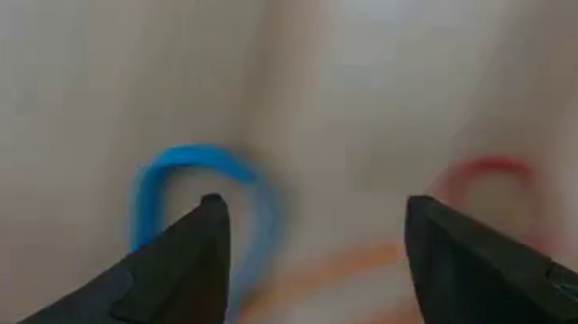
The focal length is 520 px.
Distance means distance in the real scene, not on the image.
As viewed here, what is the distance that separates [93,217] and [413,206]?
0.261 feet

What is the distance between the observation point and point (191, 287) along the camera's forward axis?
76 millimetres

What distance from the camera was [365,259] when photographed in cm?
14.0

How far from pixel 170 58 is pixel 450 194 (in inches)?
3.11

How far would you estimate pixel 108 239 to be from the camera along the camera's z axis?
0.13 m

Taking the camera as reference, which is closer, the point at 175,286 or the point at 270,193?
the point at 175,286

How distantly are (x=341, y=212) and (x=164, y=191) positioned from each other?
0.149ft

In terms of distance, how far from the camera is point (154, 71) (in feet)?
0.41

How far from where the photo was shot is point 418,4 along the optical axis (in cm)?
12.5

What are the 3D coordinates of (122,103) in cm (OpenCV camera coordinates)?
(-4.1, -1.4, 12.6)

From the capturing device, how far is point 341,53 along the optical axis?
0.415 ft

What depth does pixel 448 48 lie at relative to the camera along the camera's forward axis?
128 millimetres

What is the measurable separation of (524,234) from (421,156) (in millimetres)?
36

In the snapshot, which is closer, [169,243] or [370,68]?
[169,243]

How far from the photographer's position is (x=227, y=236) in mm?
99

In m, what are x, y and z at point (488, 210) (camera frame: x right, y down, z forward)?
(0.052, 0.013, 0.139)
